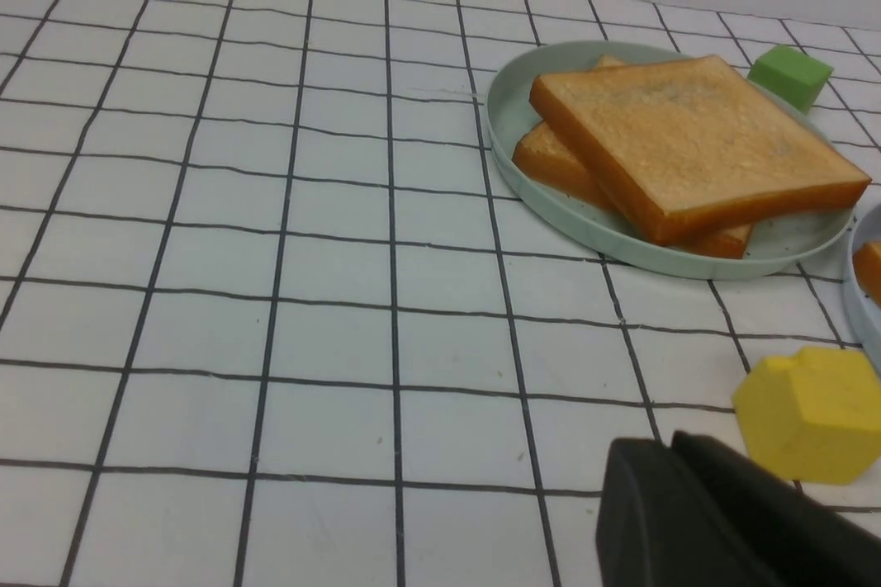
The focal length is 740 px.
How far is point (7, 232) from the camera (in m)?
0.294
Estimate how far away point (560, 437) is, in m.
0.262
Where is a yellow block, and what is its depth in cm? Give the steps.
Position in the image: (815, 413)
Edge pixels: (795, 353), (839, 484)
Size in the image = sqrt((839 - 795)^2 + (484 - 353)^2) = 138 px
Real size ≈ 4.8 cm
Distance from the camera = focal length * real size / size in the image = 740 * 4.8 / 138 = 25.7 cm
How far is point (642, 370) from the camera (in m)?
0.289
